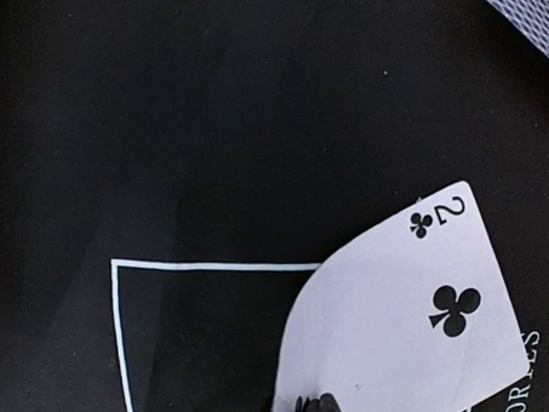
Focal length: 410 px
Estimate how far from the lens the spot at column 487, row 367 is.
9.5 cm

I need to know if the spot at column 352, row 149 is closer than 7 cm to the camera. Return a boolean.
False

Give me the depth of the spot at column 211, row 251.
9.8 cm

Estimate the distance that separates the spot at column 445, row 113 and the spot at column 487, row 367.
6.8 cm

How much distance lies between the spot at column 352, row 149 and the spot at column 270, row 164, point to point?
1.9 cm

